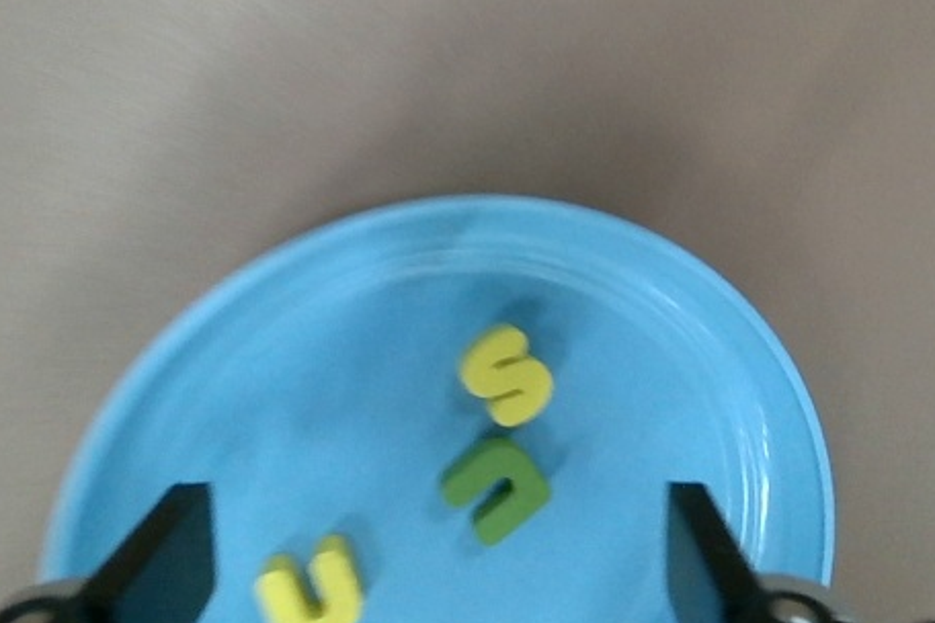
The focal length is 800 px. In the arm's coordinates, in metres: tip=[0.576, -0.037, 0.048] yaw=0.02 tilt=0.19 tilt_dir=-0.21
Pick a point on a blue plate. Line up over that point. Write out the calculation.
Blue plate: at (302, 392)
Spot straight below the gripper: (421, 416)
Error right in the image ≈ -0.030 m
Error up in the image ≈ 0.010 m
Image right, in the arm's axes = (cos(yaw), sin(yaw)) = (cos(0.02), sin(0.02)) = (1.000, 0.020)
Image up, in the arm's axes = (-sin(yaw), cos(yaw)) = (-0.020, 1.000)
Move = error right * image right + error up * image up = -0.030 * (1.000, 0.020) + 0.010 * (-0.020, 1.000) = (-0.030, 0.009) m
New position = tip + move = (0.576, -0.037) + (-0.030, 0.009) = (0.546, -0.028) m
Length of the move = sqrt((-0.030)^2 + 0.009^2) = 0.031 m
Lined up before the move (within 0.02 m)? 0.031 >= 0.02, so no
